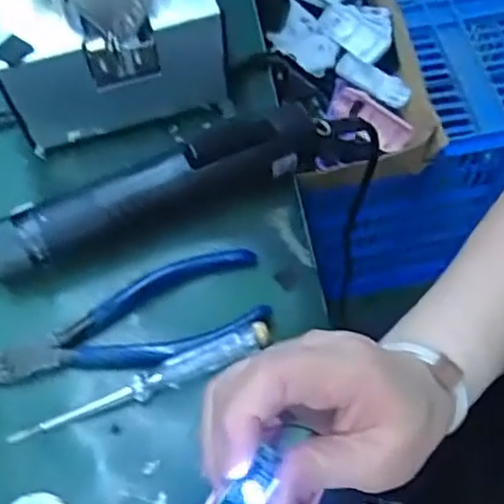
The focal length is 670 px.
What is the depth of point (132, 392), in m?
0.339
